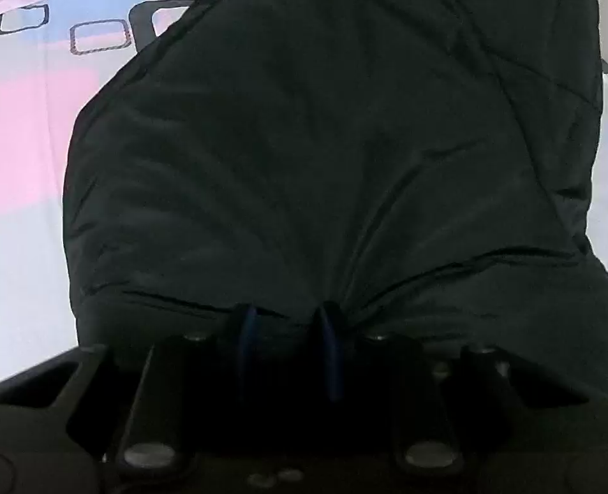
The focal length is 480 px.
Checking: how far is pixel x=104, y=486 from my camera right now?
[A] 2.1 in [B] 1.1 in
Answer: [A]
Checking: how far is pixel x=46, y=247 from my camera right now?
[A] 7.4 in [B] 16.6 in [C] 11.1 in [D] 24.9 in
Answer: [C]
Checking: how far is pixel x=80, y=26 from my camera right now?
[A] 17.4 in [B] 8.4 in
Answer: [A]
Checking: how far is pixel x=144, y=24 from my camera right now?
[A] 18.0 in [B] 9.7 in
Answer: [A]
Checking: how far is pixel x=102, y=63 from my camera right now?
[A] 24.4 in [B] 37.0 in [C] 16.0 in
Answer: [C]
